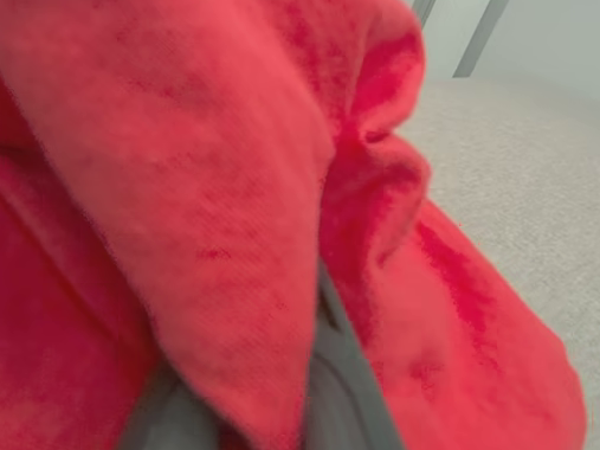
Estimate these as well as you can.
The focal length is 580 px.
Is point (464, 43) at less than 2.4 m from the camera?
Yes.
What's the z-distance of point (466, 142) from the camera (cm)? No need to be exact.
48
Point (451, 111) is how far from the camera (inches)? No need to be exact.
22
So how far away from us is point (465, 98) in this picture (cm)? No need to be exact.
61
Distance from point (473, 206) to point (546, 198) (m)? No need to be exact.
0.09
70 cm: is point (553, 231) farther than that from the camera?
No.
